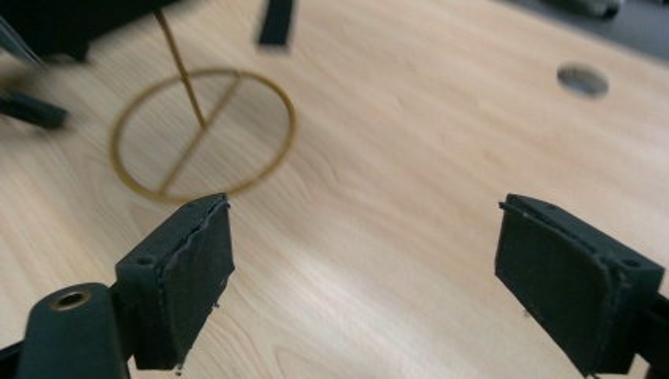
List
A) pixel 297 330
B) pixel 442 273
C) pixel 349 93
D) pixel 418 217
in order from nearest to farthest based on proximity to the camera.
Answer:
pixel 297 330 < pixel 442 273 < pixel 418 217 < pixel 349 93

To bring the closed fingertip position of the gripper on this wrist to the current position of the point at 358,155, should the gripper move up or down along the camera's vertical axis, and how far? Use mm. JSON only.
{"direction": "up", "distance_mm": 34}

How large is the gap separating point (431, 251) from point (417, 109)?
14.2 cm

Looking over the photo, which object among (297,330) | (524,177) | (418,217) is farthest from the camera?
(524,177)

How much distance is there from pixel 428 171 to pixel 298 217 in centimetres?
11.1

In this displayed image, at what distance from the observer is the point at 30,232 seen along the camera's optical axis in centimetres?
24.3

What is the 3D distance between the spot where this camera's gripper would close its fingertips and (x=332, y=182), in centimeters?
15.8

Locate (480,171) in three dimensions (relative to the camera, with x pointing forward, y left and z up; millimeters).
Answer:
(278, -119, 15)

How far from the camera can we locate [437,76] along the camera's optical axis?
345 mm

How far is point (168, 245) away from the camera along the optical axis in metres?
0.068

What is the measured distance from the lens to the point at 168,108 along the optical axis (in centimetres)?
31.6

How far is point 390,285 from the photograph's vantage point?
0.738 feet

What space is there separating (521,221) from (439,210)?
175 mm

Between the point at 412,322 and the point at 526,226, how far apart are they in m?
0.147

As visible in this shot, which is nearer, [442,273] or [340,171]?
[442,273]

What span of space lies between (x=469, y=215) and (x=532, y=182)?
0.213ft

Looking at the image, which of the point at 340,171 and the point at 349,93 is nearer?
the point at 340,171

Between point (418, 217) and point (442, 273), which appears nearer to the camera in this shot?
point (442, 273)

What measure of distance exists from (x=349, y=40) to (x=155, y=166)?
9.47 inches

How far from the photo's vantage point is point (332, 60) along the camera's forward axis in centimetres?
35.8

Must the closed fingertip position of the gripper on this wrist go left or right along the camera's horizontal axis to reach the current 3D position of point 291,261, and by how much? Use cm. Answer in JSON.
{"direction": "left", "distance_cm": 3.8}

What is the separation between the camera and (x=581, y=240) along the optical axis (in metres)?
0.070

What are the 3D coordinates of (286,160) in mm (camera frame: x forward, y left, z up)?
(282, 39, 24)

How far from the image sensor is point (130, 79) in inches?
13.35

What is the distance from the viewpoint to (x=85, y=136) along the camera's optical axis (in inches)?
11.64

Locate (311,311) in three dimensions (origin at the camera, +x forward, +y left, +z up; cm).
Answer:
(21.4, 1.4, -7.7)

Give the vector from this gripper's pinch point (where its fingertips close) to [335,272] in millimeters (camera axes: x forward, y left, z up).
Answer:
(117, 8, -49)
